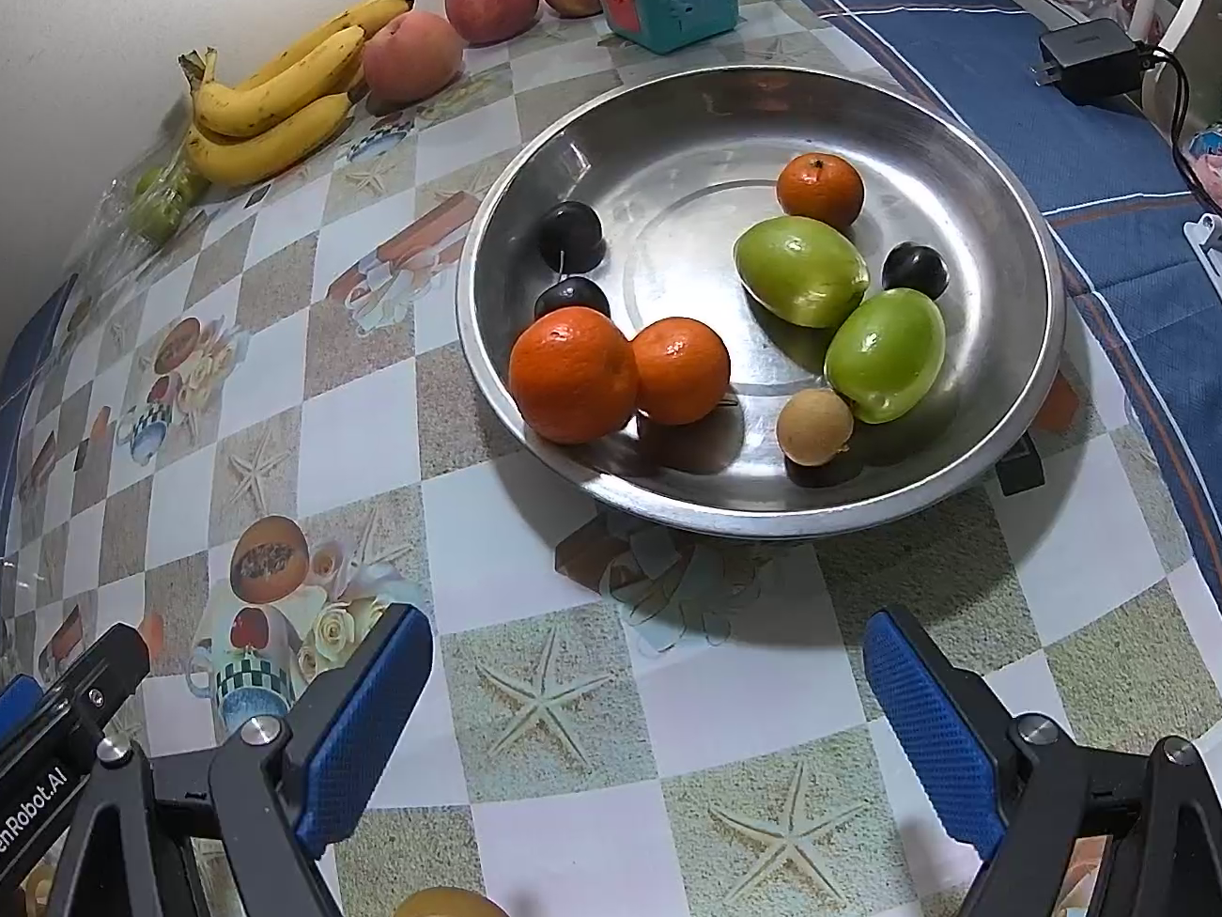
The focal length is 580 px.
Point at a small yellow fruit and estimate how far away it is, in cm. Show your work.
Location: (815, 423)
Edge pixels: (782, 451), (843, 402)
Size in pixels = sqrt((843 - 782)^2 + (451 - 402)^2) = 78 px
Physical size ≈ 2.5 cm
Depth = focal length * physical size / size in pixels = 580 * 2.5 / 78 = 18.6 cm
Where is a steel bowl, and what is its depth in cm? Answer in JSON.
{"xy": [680, 160], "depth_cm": 25.5}
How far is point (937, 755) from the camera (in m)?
0.073
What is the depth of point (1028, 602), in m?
0.157
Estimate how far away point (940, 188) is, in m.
0.214
